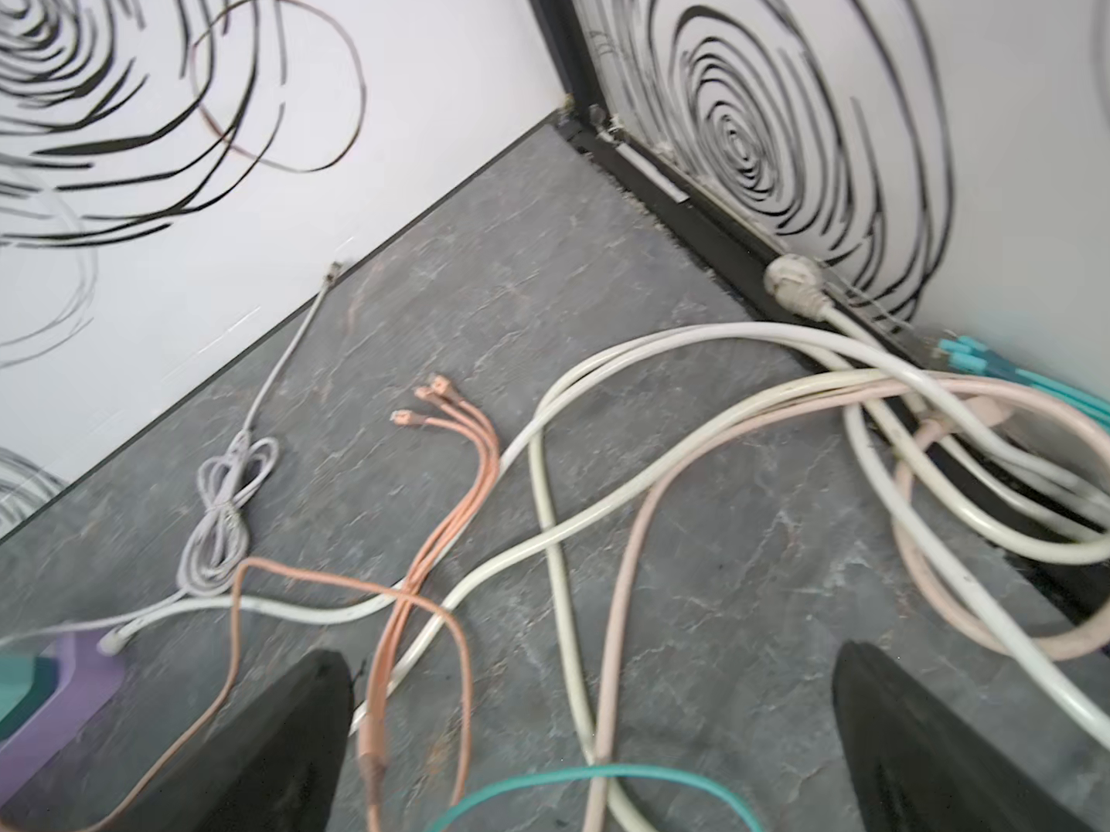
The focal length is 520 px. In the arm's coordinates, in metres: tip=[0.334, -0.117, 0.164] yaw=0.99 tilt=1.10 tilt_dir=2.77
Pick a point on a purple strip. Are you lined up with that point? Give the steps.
Purple strip: at (89, 682)
Going straight down, the gripper lands at: (724, 711)
Error right in the picture ≈ -0.388 m
Error up in the picture ≈ 0.023 m
Picture right, in the arm's axes = (cos(yaw), sin(yaw)) = (cos(0.99), sin(0.99)) = (0.549, 0.836)
Picture up, in the arm's axes = (-sin(yaw), cos(yaw)) = (-0.836, 0.549)
Move = error right × picture right + error up × picture up = -0.388 × (0.549, 0.836) + 0.023 × (-0.836, 0.549) = (-0.232, -0.312) m
New position = tip + move = (0.334, -0.117) + (-0.232, -0.312) = (0.102, -0.429) m
Length of the move = √((-0.232)² + (-0.312)²) = 0.389 m
Lined up (within 0.02 m)? 0.389 ≥ 0.02, so no
